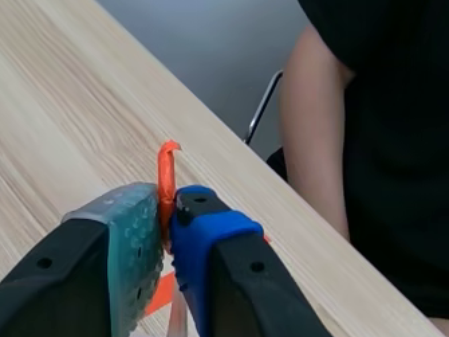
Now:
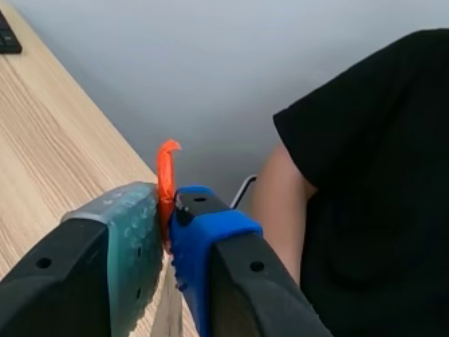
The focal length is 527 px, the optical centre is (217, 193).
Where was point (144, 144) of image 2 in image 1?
[159, 50]
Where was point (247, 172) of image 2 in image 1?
[272, 71]
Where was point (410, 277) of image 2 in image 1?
out of view
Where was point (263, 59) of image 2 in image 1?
out of view
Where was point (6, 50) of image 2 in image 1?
out of view
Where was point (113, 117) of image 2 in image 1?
[122, 23]
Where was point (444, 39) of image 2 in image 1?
out of view
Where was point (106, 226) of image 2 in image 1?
on the gripper
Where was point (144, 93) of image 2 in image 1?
out of view
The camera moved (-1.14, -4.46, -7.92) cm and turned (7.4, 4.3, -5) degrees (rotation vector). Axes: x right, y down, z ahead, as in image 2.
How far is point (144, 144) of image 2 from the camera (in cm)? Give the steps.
Same point in image 1: (159, 50)
Lens distortion: small
Without the rotation = (159, 50) rotated by (-7.4, -4.3, 5) degrees = (130, 114)
Parallax in y = 114 - 144 = -30 px
Pixels from centre = 114 - 193 = -79 px
Depth = (focal length * move down - pixels from centre * move ahead) / parallax = (527 * (-4.46) - (-79) * (-7.92)) / (-30) = (-2350.42 - 625.68) / (-30) = -2976.1 / (-30) = 99.2 cm
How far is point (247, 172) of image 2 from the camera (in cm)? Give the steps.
Same point in image 1: (272, 71)
Lens distortion: small
Without the rotation = (272, 71) rotated by (-7.4, -4.3, 5) degrees = (239, 145)
Parallax in y = 145 - 172 = -27 px
Pixels from centre = 145 - 193 = -48 px
Depth = (focal length * move down - pixels from centre * move ahead) / parallax = (527 * (-4.46) - (-48) * (-7.92)) / (-27) = (-2350.42 - 380.16) / (-27) = -2730.58 / (-27) = 101.1 cm
